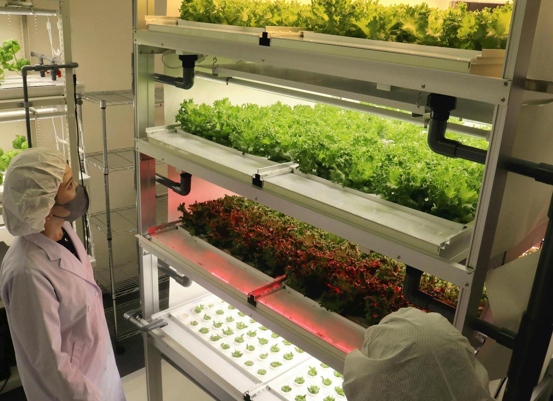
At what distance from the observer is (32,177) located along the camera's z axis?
2.21 metres

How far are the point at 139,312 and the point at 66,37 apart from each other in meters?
2.12

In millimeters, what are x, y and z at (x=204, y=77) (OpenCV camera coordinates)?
(-443, -750, 2938)

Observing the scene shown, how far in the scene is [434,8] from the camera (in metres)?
1.77

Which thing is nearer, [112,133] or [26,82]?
[26,82]

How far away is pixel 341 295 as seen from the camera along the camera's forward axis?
230cm

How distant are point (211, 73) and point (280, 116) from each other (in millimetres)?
497

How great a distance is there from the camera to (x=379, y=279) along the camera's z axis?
2.27m

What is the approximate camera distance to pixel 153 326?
3209 mm

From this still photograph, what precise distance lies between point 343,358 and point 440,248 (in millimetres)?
719

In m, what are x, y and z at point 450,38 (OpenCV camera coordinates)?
(0.60, -0.56, 1.65)

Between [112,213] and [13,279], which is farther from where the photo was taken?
[112,213]

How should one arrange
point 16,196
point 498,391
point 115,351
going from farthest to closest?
point 115,351
point 16,196
point 498,391

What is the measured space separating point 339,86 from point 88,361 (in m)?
1.93

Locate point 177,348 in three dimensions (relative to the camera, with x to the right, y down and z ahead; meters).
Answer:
(-0.63, 0.94, 3.03)

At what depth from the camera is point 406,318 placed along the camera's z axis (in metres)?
1.24

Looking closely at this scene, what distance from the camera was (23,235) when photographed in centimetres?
234

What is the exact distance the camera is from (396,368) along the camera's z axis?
117 centimetres

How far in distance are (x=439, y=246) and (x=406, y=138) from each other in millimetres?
981

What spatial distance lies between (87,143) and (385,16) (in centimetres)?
401

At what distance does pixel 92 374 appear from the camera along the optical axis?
2.59 meters

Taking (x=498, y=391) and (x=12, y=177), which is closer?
(x=498, y=391)

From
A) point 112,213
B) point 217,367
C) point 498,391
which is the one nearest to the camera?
point 498,391
